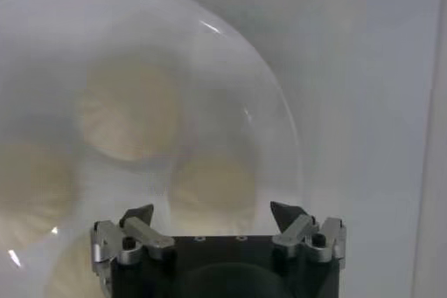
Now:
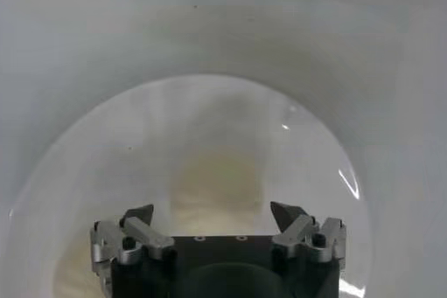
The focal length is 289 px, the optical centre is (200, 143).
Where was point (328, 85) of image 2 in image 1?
[252, 4]
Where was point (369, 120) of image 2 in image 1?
[298, 42]
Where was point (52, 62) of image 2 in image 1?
out of view
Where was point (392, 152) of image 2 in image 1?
[324, 76]
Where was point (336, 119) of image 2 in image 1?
[262, 39]
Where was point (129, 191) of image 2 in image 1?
[35, 107]
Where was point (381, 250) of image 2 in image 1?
[318, 178]
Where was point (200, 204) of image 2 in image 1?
[116, 122]
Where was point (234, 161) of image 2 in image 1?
[152, 77]
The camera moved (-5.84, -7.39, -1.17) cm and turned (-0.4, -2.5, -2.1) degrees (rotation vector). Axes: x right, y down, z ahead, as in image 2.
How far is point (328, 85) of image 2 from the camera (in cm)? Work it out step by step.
Match in image 1: (252, 4)
Lens distortion: small
With the camera's turn undone = (252, 4) rotated by (0.4, 2.5, 2.1) degrees = (271, 2)
Shift in y = 2 - 85 = -83 px
Pixels from centre = 2 - 143 = -141 px
Depth = (focal length × move down - pixels from centre × move ahead) / shift = (289 × (-7.39) - (-141) × (-1.17)) / (-83) = (-2135.71 - 164.97) / (-83) = -2300.68 / (-83) = 27.7 cm
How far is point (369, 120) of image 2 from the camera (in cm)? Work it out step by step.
Match in image 1: (298, 42)
Lens distortion: small
With the camera's turn undone = (298, 42) rotated by (0.4, 2.5, 2.1) degrees = (316, 42)
Shift in y = 42 - 120 = -78 px
Pixels from centre = 42 - 143 = -101 px
Depth = (focal length × move down - pixels from centre × move ahead) / shift = (289 × (-7.39) - (-101) × (-1.17)) / (-78) = (-2135.71 - 118.17) / (-78) = -2253.88 / (-78) = 28.9 cm
